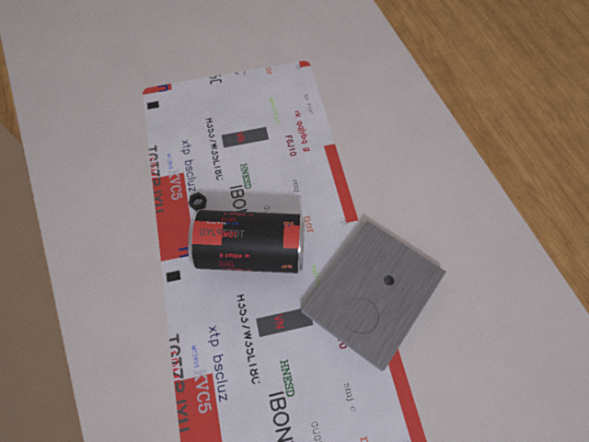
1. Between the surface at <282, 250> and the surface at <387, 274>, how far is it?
12.7 centimetres
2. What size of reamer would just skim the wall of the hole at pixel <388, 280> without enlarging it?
1.2 centimetres
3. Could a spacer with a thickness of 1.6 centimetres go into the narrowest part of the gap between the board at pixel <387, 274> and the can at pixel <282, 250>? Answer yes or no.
Yes
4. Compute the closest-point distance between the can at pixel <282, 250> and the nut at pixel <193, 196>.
2.5 centimetres
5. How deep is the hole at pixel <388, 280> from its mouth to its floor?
1.4 centimetres
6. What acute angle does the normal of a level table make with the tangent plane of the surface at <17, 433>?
0°
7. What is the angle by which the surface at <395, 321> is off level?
0°
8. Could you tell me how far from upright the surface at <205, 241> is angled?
65°
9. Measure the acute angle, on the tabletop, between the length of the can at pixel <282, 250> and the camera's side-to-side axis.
3°
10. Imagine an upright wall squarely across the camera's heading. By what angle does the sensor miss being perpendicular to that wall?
23°
